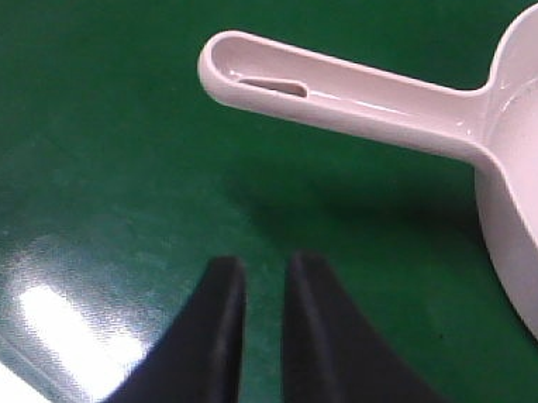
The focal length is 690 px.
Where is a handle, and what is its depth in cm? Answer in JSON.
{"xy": [258, 73], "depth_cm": 27.5}
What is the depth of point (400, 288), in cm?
31.3
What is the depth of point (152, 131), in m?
0.361
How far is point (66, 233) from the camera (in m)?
0.326
